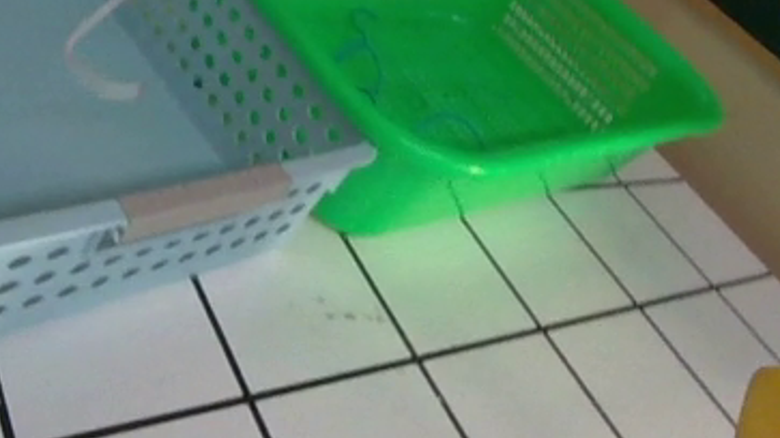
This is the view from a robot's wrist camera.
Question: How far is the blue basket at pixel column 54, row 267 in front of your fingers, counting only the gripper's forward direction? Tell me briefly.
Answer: 18 centimetres.

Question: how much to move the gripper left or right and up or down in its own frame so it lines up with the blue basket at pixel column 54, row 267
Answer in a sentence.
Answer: It's 9 centimetres left and 12 centimetres down in the gripper's frame.

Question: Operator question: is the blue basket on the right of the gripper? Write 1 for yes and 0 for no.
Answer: 0

